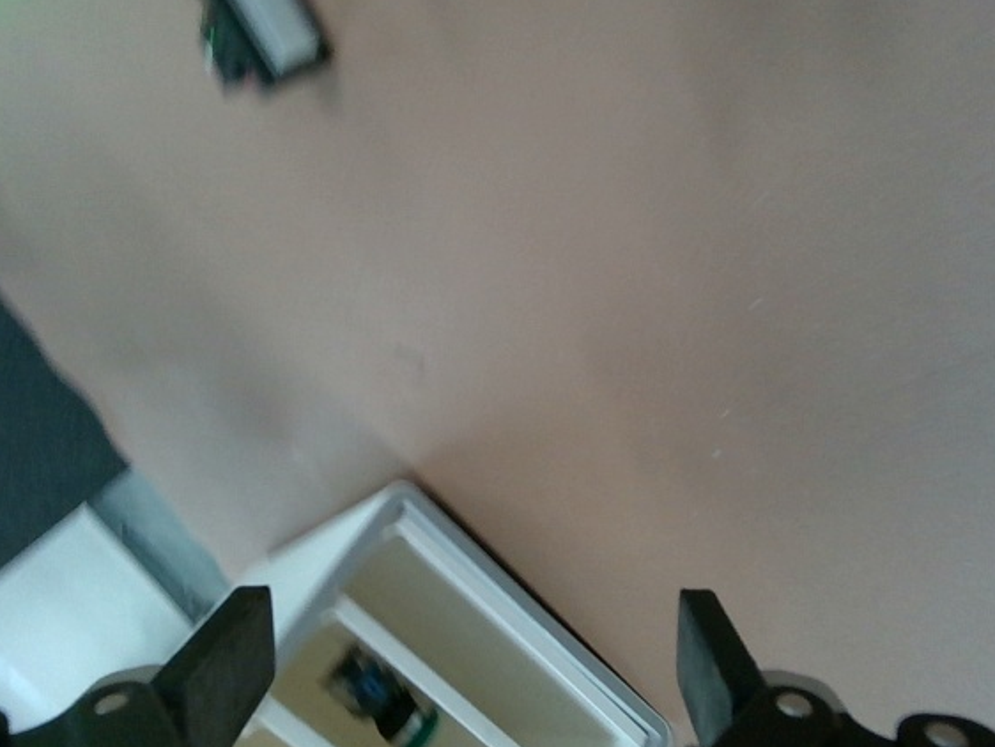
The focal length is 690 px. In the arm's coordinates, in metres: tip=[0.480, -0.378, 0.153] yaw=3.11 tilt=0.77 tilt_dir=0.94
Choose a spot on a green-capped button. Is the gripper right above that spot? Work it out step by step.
Green-capped button: at (381, 708)
Going straight down, the gripper lands at: (684, 292)
Gap right in the image ≈ -0.127 m
Gap up in the image ≈ -0.307 m
Image right, in the arm's axes = (cos(yaw), sin(yaw)) = (cos(3.11), sin(3.11)) = (-1.000, 0.032)
Image up, in the arm's axes = (-sin(yaw), cos(yaw)) = (-0.032, -1.000)
Move = gap right × image right + gap up × image up = -0.127 × (-1.000, 0.032) + (-0.307) × (-0.032, -1.000) = (0.137, 0.303) m
Target = tip + move = (0.480, -0.378) + (0.137, 0.303) = (0.617, -0.075) m
Length of the move = √(0.137² + 0.303²) = 0.333 m
Lined up (within 0.02 m)? 0.333 ≥ 0.02, so no
